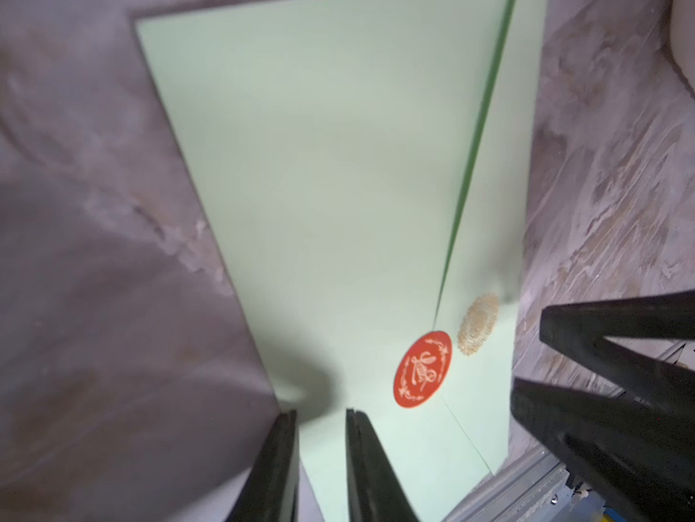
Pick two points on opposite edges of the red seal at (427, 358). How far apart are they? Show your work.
True size ≈ 3.1 cm
Endpoints: (405, 407), (440, 331)
Apparent size = √((440 − 405)² + (407 − 331)²) = 84 px
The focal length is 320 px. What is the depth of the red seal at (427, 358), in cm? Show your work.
Depth = focal length × true size ÷ apparent size = 320 × 3.1 ÷ 84 = 11.8 cm
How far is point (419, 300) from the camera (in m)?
0.11
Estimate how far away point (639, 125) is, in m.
0.17
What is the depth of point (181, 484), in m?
0.08
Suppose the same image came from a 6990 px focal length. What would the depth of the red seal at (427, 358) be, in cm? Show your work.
Depth = focal length × true size ÷ apparent size = 6990 × 3.1 ÷ 84 = 258.0 cm
